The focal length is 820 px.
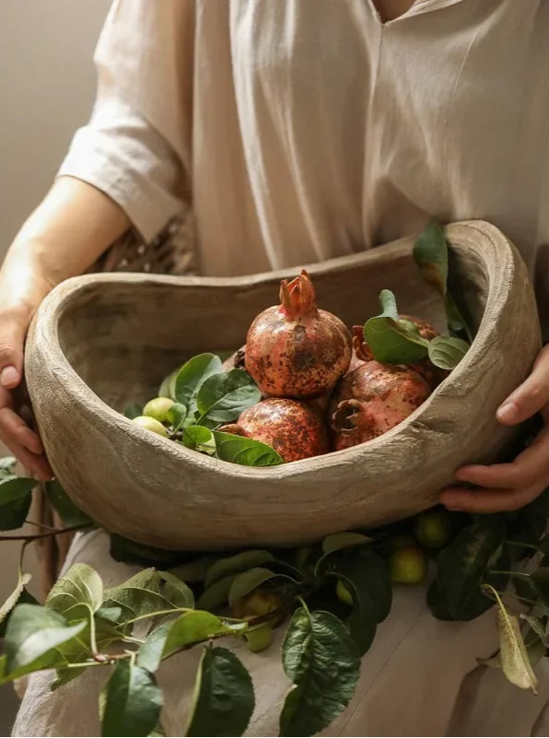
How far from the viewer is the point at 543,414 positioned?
0.56m

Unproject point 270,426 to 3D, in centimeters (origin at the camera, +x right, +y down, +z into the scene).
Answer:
(0, 4, 54)

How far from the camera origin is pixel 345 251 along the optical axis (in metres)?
0.74

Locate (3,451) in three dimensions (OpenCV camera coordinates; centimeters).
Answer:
(-23, 7, 69)

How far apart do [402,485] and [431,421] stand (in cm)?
4

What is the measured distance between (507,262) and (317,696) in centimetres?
31

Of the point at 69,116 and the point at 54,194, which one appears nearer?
the point at 54,194

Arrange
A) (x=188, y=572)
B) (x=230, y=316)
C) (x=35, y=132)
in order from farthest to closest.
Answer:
(x=35, y=132)
(x=230, y=316)
(x=188, y=572)

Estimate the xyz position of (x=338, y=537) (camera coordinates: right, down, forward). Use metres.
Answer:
(0.04, 0.10, 0.50)

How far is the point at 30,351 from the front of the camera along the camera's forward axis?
56cm

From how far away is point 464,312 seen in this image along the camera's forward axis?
636mm

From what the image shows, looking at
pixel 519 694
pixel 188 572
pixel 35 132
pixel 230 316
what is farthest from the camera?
pixel 35 132

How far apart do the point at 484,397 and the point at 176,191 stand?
42 centimetres

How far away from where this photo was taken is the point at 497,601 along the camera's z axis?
1.67ft

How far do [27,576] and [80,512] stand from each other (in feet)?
0.25

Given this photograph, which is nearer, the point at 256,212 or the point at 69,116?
the point at 256,212

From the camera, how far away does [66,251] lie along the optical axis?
27.4 inches

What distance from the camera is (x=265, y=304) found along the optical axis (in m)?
0.69

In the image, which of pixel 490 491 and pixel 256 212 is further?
pixel 256 212

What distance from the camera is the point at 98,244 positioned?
0.73 metres

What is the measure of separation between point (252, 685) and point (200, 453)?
0.14 metres

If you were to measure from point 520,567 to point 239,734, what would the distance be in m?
0.26

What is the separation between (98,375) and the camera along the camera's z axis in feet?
2.19
